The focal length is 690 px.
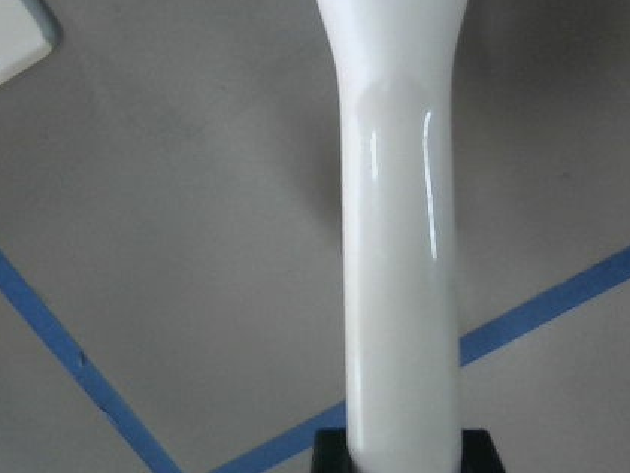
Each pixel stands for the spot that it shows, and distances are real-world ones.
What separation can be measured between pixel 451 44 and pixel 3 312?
0.600ft

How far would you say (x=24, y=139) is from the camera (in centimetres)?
22.5

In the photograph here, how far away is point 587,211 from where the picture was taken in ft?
0.678

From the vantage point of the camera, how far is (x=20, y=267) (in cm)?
24.0

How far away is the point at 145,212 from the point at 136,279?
0.95 inches

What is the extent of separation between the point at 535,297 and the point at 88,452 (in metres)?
0.170

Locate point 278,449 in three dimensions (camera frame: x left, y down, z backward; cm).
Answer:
(1.3, 7.6, -24.9)

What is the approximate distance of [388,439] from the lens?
0.454 ft

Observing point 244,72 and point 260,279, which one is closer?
point 244,72

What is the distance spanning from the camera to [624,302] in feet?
0.702

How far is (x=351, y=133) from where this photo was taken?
14.5 centimetres

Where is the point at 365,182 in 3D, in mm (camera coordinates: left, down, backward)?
(-10, -11, -142)

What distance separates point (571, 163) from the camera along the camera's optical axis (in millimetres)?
203

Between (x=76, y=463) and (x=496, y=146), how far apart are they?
19.0 cm

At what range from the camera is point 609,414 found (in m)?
0.227

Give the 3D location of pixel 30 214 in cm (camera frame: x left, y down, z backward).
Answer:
(9.3, -0.7, -23.3)

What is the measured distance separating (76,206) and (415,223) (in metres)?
0.134

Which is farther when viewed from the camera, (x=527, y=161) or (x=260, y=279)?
(x=260, y=279)

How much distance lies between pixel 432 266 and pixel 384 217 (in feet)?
0.046

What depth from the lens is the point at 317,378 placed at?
0.781ft

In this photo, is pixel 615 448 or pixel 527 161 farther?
pixel 615 448
